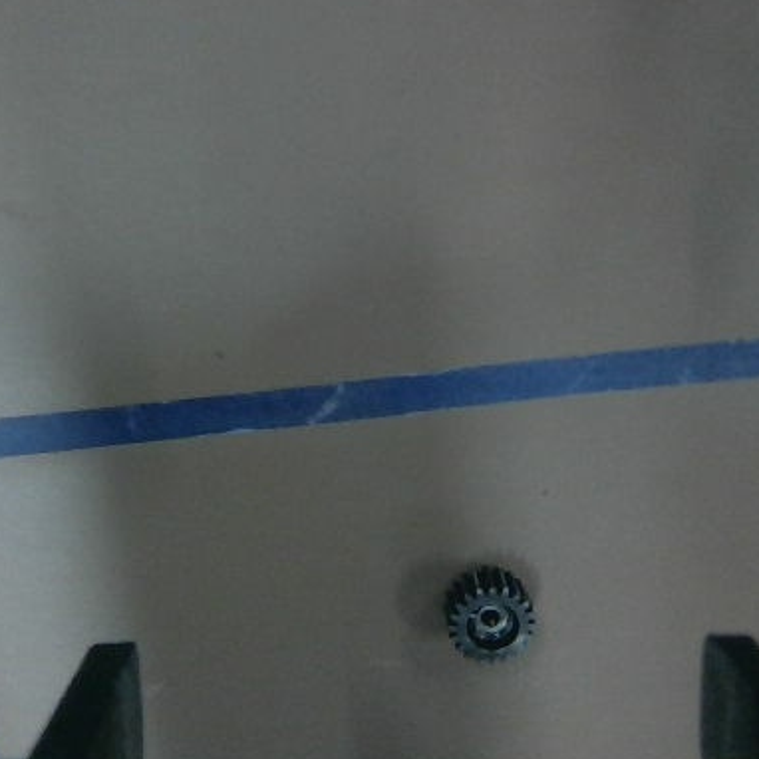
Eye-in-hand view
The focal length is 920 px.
What direction, left or right, puts the gripper in line with the small black toothed bearing gear? Tell me briefly.
Hmm, right.
How far does the arm still need to advance before the fingertips are even with the small black toothed bearing gear? Tell me briefly.
Roughly 7 cm.
